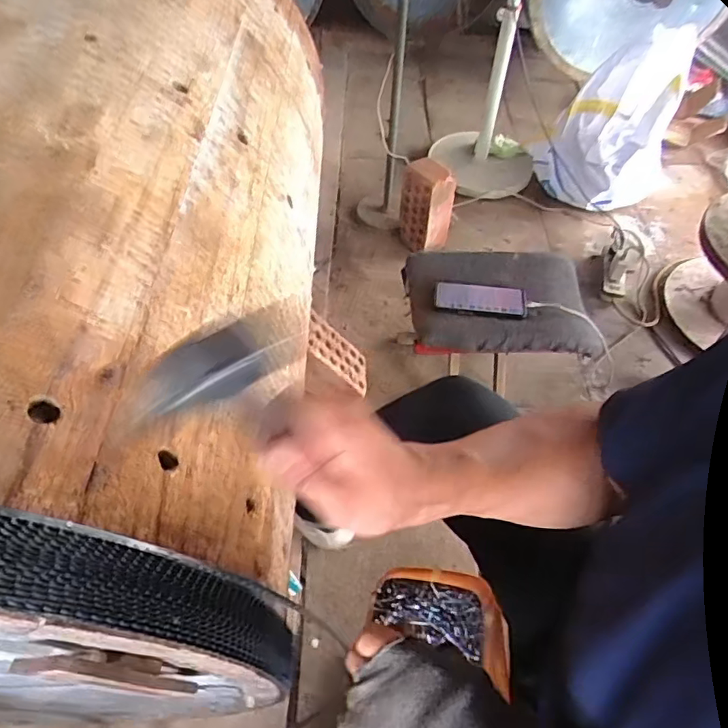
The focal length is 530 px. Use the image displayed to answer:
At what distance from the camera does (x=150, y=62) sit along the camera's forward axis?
56.7 cm

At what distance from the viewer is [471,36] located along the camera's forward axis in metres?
2.073

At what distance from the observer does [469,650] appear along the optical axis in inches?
19.45

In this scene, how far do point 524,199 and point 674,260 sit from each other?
1.439 ft

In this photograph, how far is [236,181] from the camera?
1.887 ft

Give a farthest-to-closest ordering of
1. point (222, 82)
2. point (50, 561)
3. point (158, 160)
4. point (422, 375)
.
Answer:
point (422, 375) → point (222, 82) → point (158, 160) → point (50, 561)

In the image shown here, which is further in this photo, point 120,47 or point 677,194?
point 677,194

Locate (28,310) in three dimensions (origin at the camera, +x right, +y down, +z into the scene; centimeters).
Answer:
(-21.7, -3.5, 34.5)

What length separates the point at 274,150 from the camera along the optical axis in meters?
0.688

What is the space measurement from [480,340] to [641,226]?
3.007 ft

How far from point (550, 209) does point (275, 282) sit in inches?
47.03

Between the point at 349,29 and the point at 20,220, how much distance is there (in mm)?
2097

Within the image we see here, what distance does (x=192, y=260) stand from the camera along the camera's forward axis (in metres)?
0.469

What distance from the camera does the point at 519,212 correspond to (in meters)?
1.535

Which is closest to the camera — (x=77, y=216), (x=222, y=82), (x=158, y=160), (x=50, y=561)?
(x=50, y=561)

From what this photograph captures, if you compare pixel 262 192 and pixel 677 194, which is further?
pixel 677 194

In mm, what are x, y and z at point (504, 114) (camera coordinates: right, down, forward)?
(497, -883, 1884)

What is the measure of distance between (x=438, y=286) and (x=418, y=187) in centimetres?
42.9

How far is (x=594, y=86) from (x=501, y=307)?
925 mm

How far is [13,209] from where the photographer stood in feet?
1.248

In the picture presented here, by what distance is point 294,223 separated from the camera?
68.7 cm

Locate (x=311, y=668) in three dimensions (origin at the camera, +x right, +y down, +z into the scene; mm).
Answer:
(-81, 473, 825)
